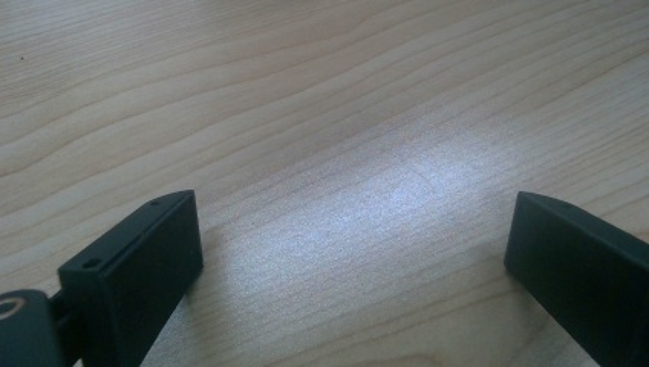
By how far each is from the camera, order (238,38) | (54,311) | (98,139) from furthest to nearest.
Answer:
(238,38)
(98,139)
(54,311)

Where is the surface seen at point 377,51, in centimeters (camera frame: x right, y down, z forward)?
(2.2, -5.6, 13.9)

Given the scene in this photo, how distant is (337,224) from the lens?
0.105 metres

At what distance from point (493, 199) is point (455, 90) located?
0.046 metres

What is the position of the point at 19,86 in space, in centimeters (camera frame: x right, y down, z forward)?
(-12.1, -3.9, 13.1)

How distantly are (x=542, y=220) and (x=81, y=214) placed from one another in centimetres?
13.1

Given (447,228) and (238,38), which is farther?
(238,38)

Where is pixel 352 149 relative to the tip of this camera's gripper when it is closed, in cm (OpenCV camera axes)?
(0.0, -2.0, 0.4)

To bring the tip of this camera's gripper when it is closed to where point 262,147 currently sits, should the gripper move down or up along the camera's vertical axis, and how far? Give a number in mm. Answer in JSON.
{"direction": "up", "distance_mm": 20}

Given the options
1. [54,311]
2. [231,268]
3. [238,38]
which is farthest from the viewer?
[238,38]

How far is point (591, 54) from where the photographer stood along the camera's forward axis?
0.139 meters

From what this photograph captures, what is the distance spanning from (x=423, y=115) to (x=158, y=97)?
0.102 metres

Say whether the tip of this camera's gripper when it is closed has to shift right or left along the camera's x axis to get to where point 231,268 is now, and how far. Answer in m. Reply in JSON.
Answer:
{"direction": "left", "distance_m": 0.037}

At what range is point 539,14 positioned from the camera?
150 millimetres

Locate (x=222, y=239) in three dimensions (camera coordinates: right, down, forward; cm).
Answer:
(-3.2, 1.7, 10.3)

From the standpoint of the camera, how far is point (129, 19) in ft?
0.489

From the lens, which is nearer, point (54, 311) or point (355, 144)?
point (54, 311)

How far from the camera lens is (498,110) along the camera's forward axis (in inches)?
4.92

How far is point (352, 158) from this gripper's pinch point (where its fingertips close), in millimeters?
16

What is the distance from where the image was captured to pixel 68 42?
14.2 cm

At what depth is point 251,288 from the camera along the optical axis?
0.316ft

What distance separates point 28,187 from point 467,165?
0.149 metres

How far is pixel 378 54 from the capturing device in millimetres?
138

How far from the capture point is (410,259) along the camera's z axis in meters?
0.100

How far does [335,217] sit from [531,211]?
0.053 m

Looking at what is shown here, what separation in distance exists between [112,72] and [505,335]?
0.167m

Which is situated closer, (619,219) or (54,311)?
(54,311)
